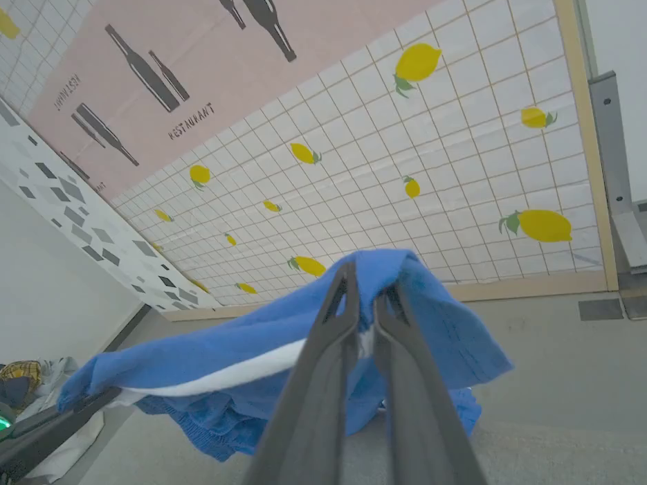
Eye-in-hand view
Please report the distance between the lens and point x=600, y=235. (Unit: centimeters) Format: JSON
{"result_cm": 55.3}
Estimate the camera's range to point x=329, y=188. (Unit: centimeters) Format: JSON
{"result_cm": 74.3}
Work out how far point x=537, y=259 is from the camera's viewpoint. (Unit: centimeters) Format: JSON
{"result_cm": 64.4}
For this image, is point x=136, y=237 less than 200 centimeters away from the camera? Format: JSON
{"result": true}
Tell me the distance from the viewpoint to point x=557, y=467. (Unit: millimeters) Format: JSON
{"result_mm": 230}
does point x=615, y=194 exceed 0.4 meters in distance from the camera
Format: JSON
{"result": true}
